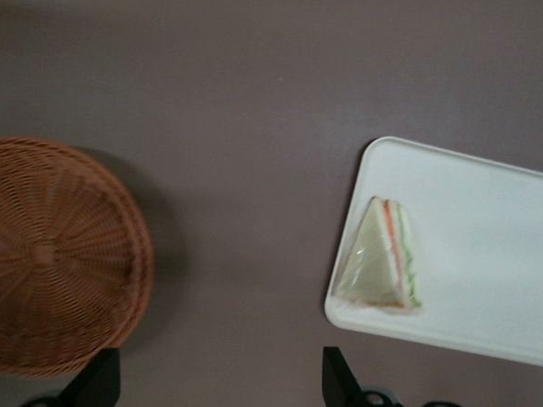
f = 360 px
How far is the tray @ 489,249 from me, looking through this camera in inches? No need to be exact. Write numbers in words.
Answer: nineteen inches
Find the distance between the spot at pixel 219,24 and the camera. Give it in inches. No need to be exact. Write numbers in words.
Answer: eighteen inches
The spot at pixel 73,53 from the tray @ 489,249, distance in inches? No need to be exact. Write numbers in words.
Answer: twenty-four inches
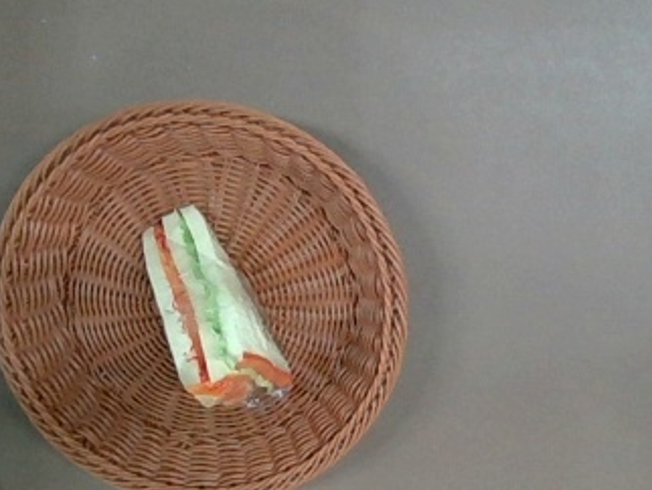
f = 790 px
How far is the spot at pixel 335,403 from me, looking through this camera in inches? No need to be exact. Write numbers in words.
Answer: twenty-three inches
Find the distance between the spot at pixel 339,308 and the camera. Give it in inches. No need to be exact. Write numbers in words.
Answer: twenty-three inches
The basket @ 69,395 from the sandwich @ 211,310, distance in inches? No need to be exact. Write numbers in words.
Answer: six inches
